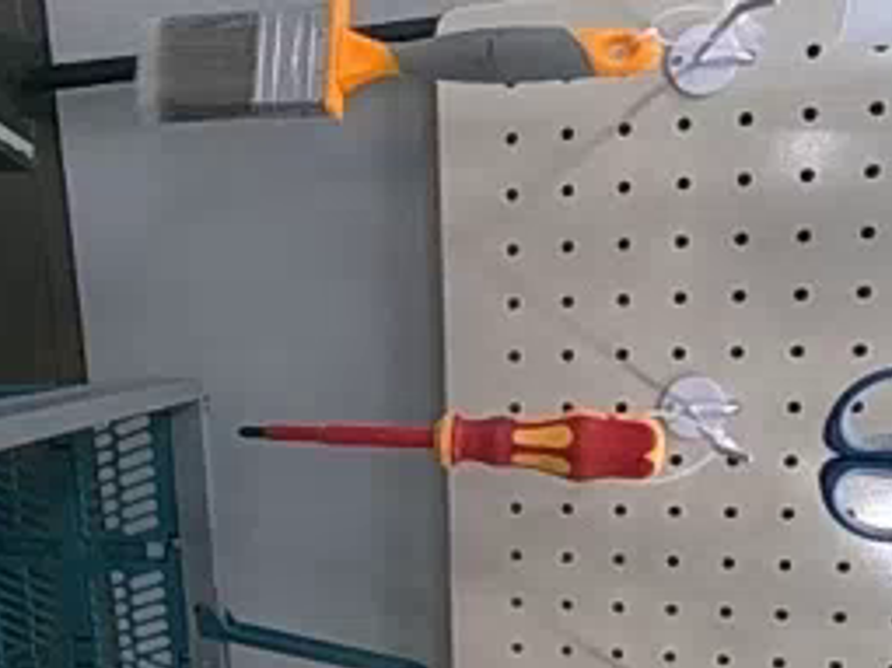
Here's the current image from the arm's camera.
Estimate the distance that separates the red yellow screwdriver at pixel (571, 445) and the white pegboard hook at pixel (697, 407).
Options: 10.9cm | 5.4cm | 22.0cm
10.9cm
